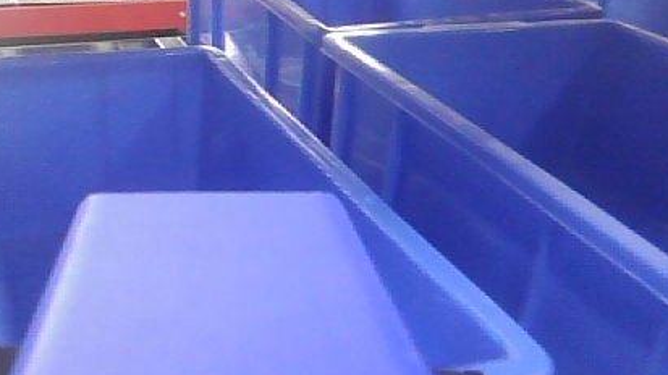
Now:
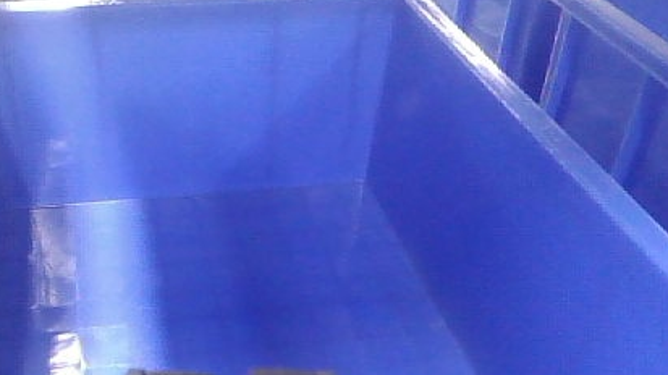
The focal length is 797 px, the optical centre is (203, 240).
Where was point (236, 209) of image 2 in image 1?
hidden
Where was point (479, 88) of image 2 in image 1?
[265, 122]
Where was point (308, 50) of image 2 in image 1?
[132, 102]
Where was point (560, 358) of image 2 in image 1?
hidden
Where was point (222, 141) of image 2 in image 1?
[63, 184]
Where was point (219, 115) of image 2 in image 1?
[58, 161]
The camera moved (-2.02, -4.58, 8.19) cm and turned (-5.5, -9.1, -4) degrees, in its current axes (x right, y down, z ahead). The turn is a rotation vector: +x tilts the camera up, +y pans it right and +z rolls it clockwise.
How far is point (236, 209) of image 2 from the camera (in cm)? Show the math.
In image 1: hidden, so can't triangulate
Depth by eye ≈ 66.2 cm
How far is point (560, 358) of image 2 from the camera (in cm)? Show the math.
In image 1: hidden, so can't triangulate
Depth by eye ≈ 41.9 cm
